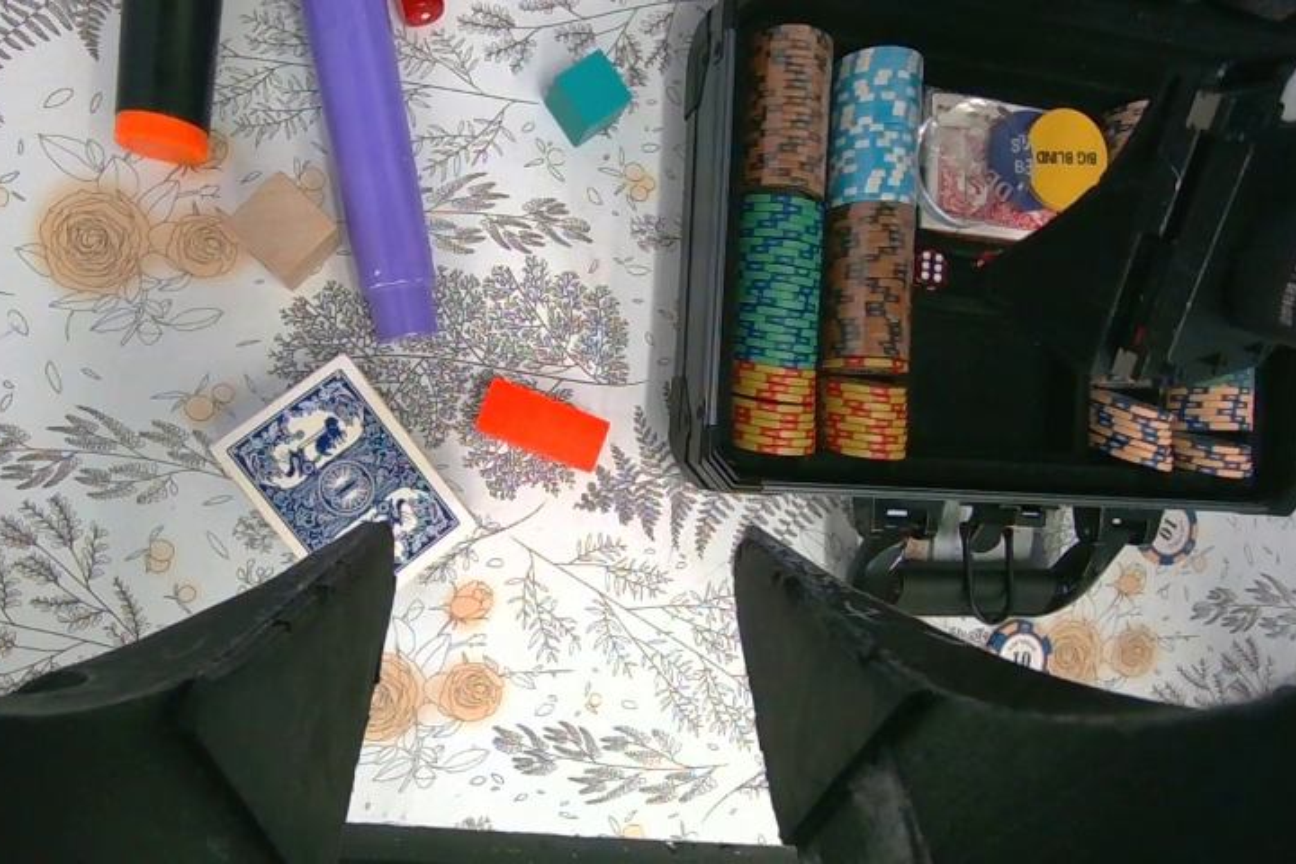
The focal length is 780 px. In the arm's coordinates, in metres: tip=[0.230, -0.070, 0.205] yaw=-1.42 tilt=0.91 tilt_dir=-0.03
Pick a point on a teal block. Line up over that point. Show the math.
Teal block: at (591, 94)
Spot straight below the gripper: (464, 490)
Gap right in the picture ≈ 0.050 m
Gap up in the picture ≈ 0.168 m
Picture right, in the arm's axes = (cos(yaw), sin(yaw)) = (cos(-1.42), sin(-1.42)) = (0.150, -0.989)
Picture up, in the arm's axes = (-sin(yaw), cos(yaw)) = (0.989, 0.150)
Move = gap right × picture right + gap up × picture up = 0.050 × (0.150, -0.989) + 0.168 × (0.989, 0.150) = (0.174, -0.024) m
Target = tip + move = (0.230, -0.070) + (0.174, -0.024) = (0.404, -0.094) m
Length of the move = √(0.174² + (-0.024)²) = 0.176 m
Lined up already (within 0.02 m)? 0.176 ≥ 0.02, so no
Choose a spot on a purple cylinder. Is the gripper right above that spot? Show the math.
Purple cylinder: at (378, 242)
Spot straight below the gripper: (464, 490)
Gap right in the picture ≈ -0.036 m
Gap up in the picture ≈ 0.100 m
Picture right, in the arm's axes = (cos(yaw), sin(yaw)) = (cos(-1.42), sin(-1.42)) = (0.150, -0.989)
Picture up, in the arm's axes = (-sin(yaw), cos(yaw)) = (0.989, 0.150)
Move = gap right × picture right + gap up × picture up = -0.036 × (0.150, -0.989) + 0.100 × (0.989, 0.150) = (0.093, 0.051) m
Target = tip + move = (0.230, -0.070) + (0.093, 0.051) = (0.323, -0.019) m
Length of the move = √(0.093² + 0.051²) = 0.106 m
Lined up (within 0.02 m)? 0.106 ≥ 0.02, so no
